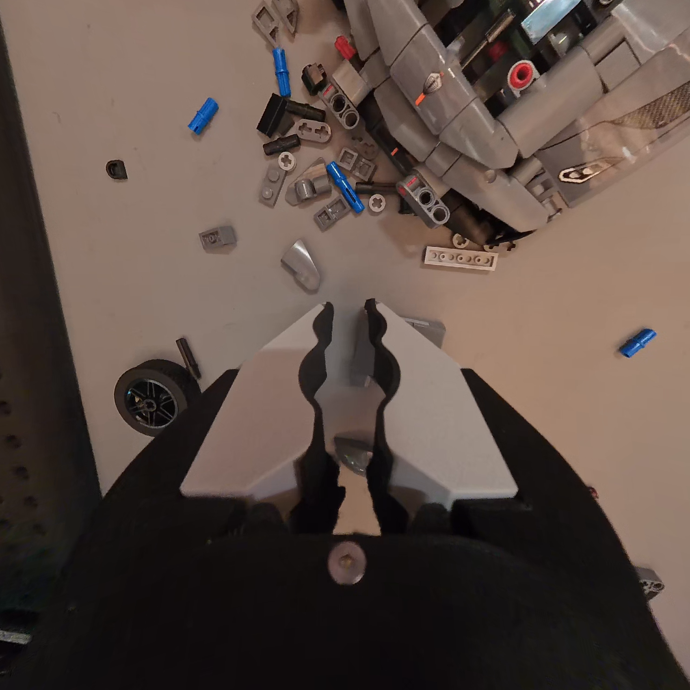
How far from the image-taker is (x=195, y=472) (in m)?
0.07

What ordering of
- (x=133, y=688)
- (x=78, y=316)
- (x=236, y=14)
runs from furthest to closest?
(x=78, y=316)
(x=236, y=14)
(x=133, y=688)

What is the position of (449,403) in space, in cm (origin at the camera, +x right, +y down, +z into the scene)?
(2.7, 1.5, 8.3)

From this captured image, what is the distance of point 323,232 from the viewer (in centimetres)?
15.6

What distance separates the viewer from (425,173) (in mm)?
121

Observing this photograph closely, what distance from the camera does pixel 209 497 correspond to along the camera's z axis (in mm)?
64

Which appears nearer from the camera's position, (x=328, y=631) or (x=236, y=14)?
(x=328, y=631)

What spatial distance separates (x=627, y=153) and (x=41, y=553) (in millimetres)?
361

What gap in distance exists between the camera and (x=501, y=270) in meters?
0.15

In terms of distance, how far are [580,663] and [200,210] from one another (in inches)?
7.31

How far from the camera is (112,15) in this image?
0.14m

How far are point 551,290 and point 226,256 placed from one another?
15.9 cm

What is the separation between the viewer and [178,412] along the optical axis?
0.18m

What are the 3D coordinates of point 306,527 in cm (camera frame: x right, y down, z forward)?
(-2.3, 11.0, 20.3)

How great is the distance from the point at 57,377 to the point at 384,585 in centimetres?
21.8

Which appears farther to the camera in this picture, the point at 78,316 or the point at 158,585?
the point at 78,316

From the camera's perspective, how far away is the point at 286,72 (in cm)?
13.2

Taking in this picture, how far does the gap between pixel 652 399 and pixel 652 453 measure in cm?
3.2

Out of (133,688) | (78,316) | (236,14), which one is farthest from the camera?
(78,316)

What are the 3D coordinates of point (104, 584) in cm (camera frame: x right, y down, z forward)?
(-3.7, 3.6, 5.2)

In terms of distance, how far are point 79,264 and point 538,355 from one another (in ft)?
0.79

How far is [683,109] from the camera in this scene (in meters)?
0.09

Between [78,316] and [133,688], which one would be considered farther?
[78,316]
